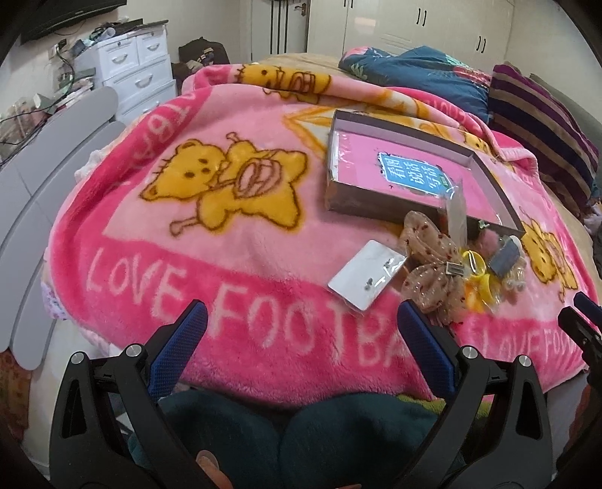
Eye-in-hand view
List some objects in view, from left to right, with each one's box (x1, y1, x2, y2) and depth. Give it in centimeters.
- pink bear blanket: [47, 65, 597, 405]; 25.2 cm
- gray open box: [325, 110, 525, 239]; 23.5 cm
- white earring card: [328, 240, 407, 312]; 18.8 cm
- blue floral pillow: [339, 46, 491, 123]; 54.9 cm
- yellow hair tie: [462, 250, 499, 305]; 19.1 cm

